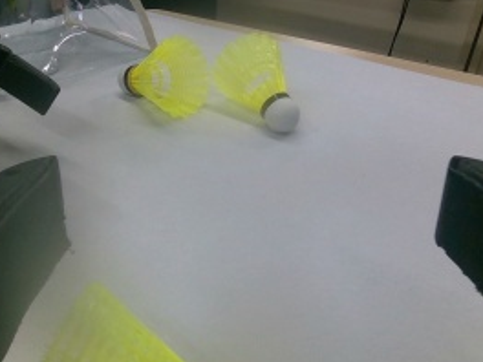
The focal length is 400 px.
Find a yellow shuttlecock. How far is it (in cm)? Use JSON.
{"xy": [249, 83], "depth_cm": 31.4}
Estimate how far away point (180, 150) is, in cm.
28.2
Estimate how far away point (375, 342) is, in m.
0.156
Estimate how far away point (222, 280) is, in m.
0.183
